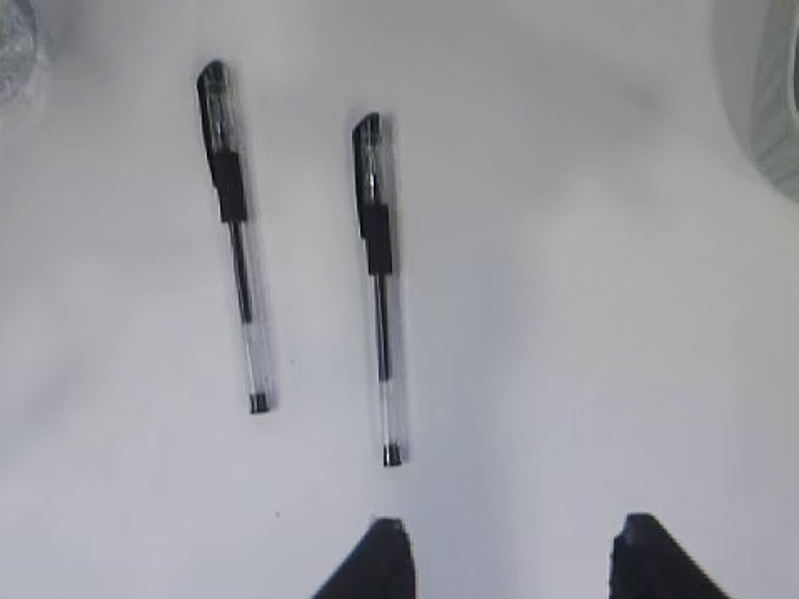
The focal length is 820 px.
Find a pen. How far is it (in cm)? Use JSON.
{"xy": [216, 92], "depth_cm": 34.5}
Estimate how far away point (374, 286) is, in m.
0.349
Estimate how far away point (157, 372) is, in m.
0.353
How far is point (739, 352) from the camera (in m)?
0.345
